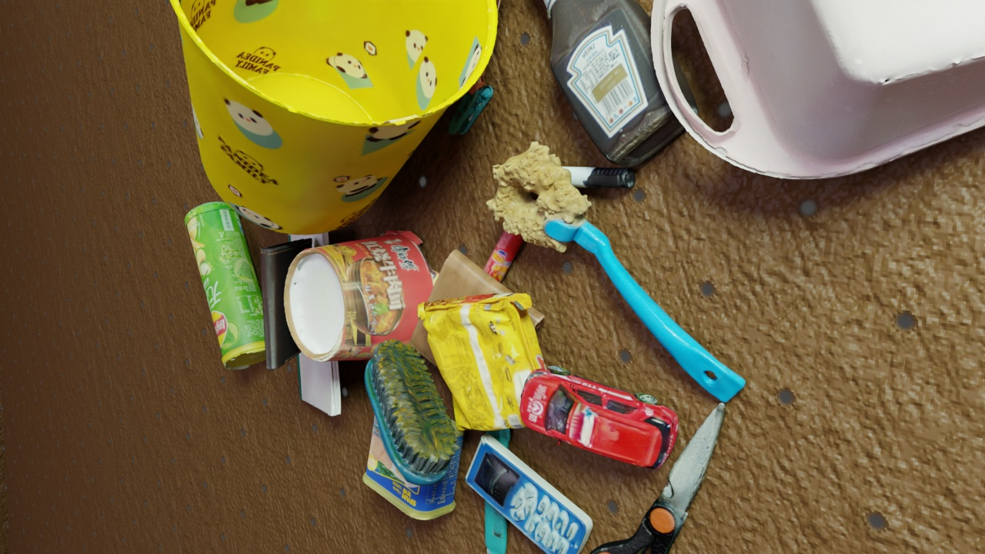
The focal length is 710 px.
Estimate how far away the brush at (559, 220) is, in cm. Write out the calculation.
Edges: (514, 156), (721, 401)
Physical size parallel to the image plane ≈ 23.9 cm
Apparent size = √((721 - 514)² + (401 - 156)²) = 321 px
Distance = focal length · physical size / apparent size = 710 · 23.9 / 321 = 52.9 cm
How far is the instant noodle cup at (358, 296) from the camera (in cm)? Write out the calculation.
Edges: (283, 289), (432, 289)
Physical size parallel to the image plane ≈ 14.8 cm
Apparent size = 432 - 283 = 149 px
Distance = focal length · physical size / apparent size = 710 · 14.8 / 149 = 70.5 cm
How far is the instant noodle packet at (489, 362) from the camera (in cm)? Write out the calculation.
Edges: (481, 294), (481, 431)
Physical size parallel to the image plane ≈ 11.5 cm
Apparent size = 431 - 294 = 137 px
Distance = focal length · physical size / apparent size = 710 · 11.5 / 137 = 59.6 cm
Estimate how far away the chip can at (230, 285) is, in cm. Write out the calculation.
Edges: (208, 202), (251, 364)
Physical size parallel to the image plane ≈ 22.2 cm
Apparent size = √((251 - 208)² + (364 - 202)²) = 168 px
Distance = focal length · physical size / apparent size = 710 · 22.2 / 168 = 93.8 cm
